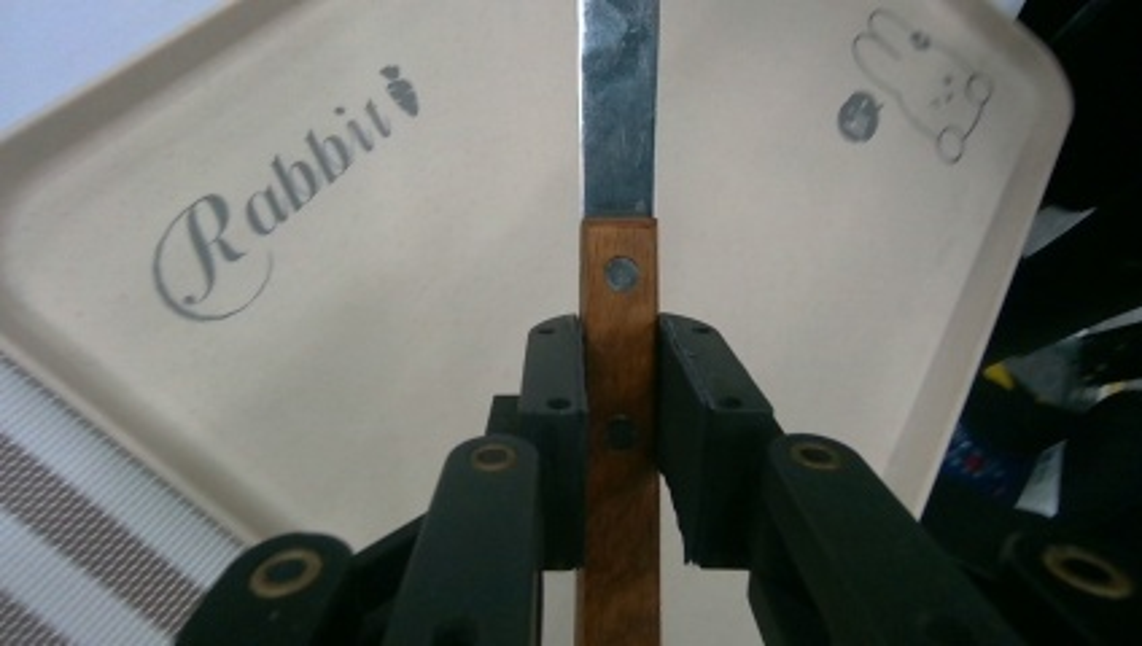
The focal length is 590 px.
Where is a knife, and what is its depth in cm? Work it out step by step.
Location: (620, 308)
Edge pixels: (583, 323), (655, 323)
Apparent size = 655 - 583 = 72 px
True size: about 1.1 cm
Depth = focal length * true size / apparent size = 590 * 1.1 / 72 = 9.0 cm
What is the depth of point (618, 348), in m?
0.091
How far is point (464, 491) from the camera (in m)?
0.061
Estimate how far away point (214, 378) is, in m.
0.152
